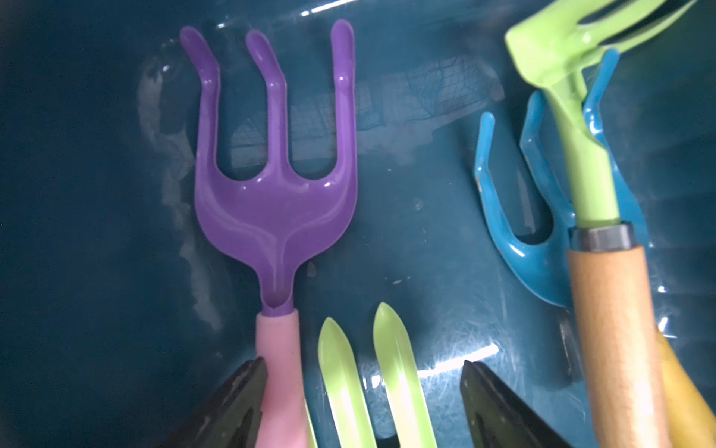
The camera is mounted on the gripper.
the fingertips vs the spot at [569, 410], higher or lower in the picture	higher
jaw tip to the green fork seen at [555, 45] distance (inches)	5
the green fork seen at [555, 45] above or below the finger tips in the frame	above
